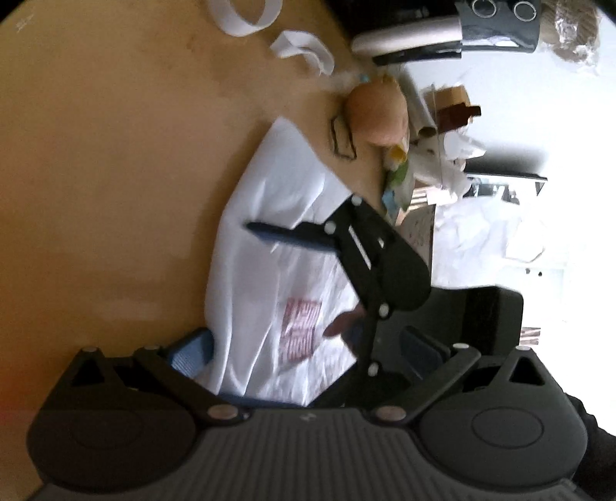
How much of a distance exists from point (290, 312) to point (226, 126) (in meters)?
0.139

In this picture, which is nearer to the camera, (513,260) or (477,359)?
(477,359)

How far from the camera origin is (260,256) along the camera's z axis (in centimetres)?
17.8

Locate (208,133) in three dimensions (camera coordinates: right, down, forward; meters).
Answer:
(-0.053, -0.070, 0.140)

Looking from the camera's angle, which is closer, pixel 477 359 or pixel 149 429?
pixel 149 429

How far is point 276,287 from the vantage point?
0.637 feet

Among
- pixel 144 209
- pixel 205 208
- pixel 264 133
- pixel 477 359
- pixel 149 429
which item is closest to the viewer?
pixel 149 429

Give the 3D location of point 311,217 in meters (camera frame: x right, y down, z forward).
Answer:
(0.005, -0.034, 0.229)

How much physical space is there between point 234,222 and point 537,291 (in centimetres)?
383.0

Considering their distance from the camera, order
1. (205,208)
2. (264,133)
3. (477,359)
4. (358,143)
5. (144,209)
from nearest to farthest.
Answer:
(477,359), (144,209), (205,208), (264,133), (358,143)

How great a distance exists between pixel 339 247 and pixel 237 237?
0.068 meters

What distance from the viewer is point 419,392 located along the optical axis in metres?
0.066

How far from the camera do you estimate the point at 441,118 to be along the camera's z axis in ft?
1.327

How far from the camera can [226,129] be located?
5.99 inches

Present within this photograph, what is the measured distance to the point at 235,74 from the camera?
0.150 metres

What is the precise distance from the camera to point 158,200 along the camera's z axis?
0.392 ft

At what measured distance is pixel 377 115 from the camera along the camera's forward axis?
274 millimetres

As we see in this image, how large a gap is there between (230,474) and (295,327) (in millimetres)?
185

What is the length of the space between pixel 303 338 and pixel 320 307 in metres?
0.033

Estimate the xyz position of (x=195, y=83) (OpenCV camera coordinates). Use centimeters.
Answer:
(-6.0, -9.6, 12.6)

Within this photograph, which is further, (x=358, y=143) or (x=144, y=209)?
(x=358, y=143)

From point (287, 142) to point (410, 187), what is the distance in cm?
34.2

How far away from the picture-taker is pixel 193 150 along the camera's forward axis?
0.134 m
